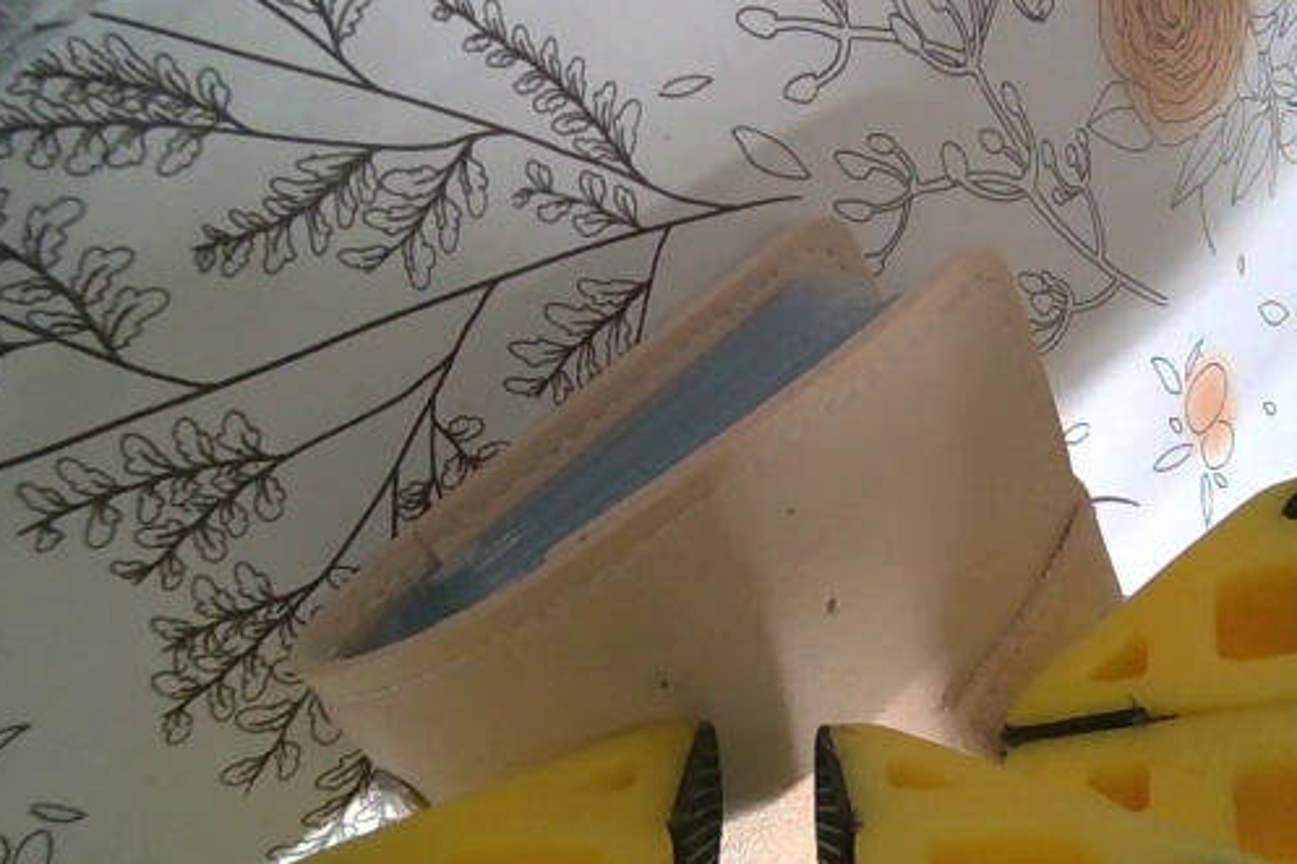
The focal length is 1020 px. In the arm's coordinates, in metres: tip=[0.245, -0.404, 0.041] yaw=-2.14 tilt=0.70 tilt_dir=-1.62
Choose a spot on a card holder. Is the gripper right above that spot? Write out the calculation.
Card holder: pixel (789, 525)
Going straight down, the gripper lands at: (757, 763)
Error right in the picture ≈ 0.003 m
Error up in the picture ≈ 0.023 m
Picture right, in the arm's axes = (cos(yaw), sin(yaw)) = (cos(-2.14), sin(-2.14)) = (-0.539, -0.842)
Picture up, in the arm's axes = (-sin(yaw), cos(yaw)) = (0.842, -0.539)
Move = error right · picture right + error up · picture up = 0.003 · (-0.539, -0.842) + 0.023 · (0.842, -0.539) = (0.018, -0.015) m
Target = tip + move = (0.245, -0.404) + (0.018, -0.015) = (0.263, -0.419) m
Distance to move = √(0.018² + (-0.015)²) = 0.023 m
Lined up (within 0.02 m)? 0.023 ≥ 0.02, so no
